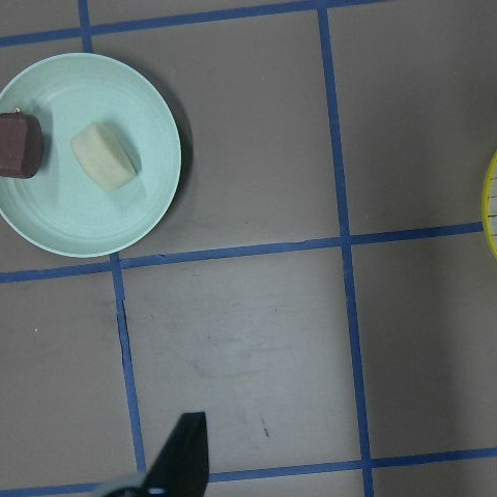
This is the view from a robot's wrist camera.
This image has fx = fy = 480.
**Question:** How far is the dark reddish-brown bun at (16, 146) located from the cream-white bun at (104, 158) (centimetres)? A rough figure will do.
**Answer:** 8

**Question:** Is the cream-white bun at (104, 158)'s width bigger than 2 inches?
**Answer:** no

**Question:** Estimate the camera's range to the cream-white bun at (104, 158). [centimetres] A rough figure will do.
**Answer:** 45

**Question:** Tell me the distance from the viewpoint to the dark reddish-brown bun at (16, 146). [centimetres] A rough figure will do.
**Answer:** 45

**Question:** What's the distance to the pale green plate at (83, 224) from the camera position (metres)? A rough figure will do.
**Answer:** 0.50

